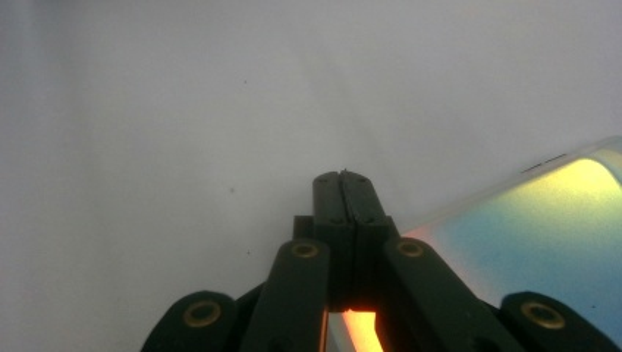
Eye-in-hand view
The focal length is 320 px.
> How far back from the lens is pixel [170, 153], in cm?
about 12.5 cm
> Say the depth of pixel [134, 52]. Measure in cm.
about 14.0 cm
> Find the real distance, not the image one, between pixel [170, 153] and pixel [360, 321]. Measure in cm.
about 9.2 cm
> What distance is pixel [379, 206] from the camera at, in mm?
about 83 mm
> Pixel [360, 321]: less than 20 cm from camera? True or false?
true
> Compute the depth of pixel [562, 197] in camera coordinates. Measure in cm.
about 13.3 cm
